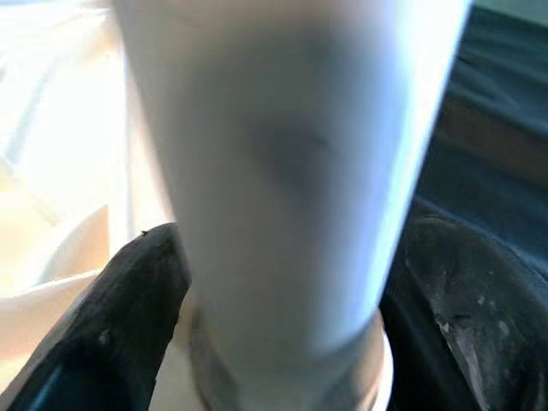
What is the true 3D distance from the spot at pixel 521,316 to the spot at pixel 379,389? 1.3 in
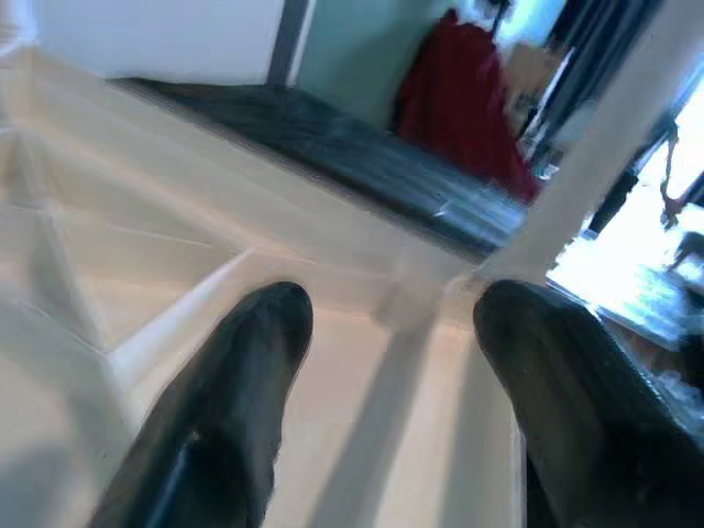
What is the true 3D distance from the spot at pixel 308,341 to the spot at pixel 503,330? 1.6 in
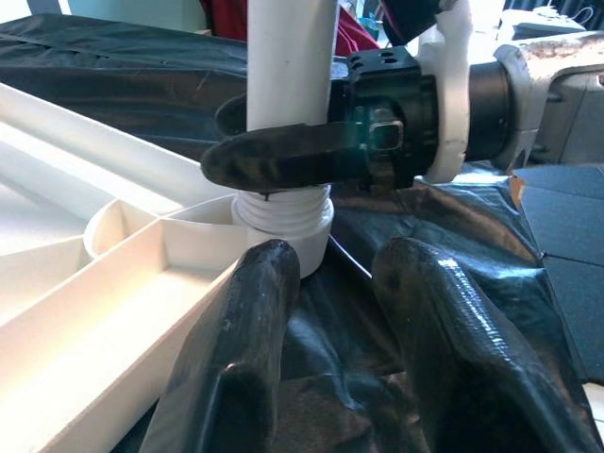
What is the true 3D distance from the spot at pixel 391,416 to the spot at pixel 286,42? 5.7 in
